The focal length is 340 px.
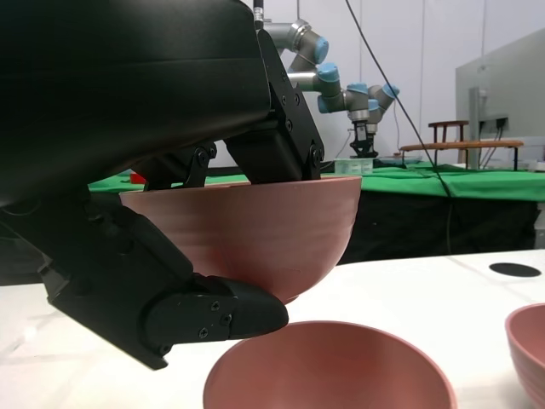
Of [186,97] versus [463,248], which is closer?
[186,97]

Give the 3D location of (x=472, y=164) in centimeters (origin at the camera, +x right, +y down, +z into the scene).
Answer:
(74.1, -15.4, 127.4)

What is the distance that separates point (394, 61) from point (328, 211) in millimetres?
2181

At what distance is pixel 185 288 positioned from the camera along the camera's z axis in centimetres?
10.1

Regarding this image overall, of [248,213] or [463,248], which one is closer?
[248,213]

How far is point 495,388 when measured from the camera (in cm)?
23.6

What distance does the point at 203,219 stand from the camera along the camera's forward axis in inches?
4.62

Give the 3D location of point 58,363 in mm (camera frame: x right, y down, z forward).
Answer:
(-189, 137, 288)

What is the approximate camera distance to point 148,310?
9.5 cm

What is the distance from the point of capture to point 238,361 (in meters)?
0.194

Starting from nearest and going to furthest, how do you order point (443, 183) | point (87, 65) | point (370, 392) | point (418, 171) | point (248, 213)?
point (87, 65), point (248, 213), point (370, 392), point (443, 183), point (418, 171)

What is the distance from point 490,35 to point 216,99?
8.409ft

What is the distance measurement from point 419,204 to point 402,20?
1.615 meters

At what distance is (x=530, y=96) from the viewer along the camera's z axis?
1204 millimetres

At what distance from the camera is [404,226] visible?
2.821 ft

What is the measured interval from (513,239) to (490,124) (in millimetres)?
707

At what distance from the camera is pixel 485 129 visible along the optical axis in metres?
1.426

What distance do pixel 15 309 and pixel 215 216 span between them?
42.9 cm

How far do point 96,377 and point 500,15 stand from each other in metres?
2.634

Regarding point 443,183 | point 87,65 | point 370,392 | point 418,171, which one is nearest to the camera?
point 87,65

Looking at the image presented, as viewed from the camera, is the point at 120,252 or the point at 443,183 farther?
the point at 443,183

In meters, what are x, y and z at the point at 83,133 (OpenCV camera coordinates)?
(-0.035, -0.013, 0.060)

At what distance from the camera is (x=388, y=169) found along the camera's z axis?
114.0 centimetres
